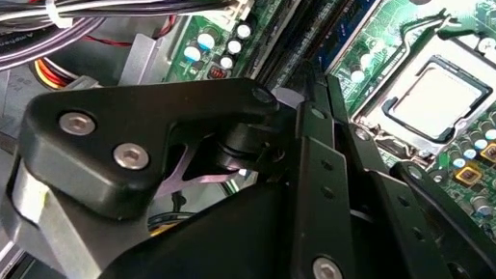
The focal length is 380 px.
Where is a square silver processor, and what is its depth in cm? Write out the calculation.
Pixel: (449, 82)
Endpoints: (399, 139), (480, 43)
Apparent span = √((480 - 399)² + (139 - 43)²) = 126 px
Real span ≈ 5.8 cm
Depth = focal length · real span / apparent span = 380 · 5.8 / 126 = 17.5 cm
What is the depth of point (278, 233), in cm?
7.8
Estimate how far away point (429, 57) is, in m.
0.169
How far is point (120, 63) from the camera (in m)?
0.205
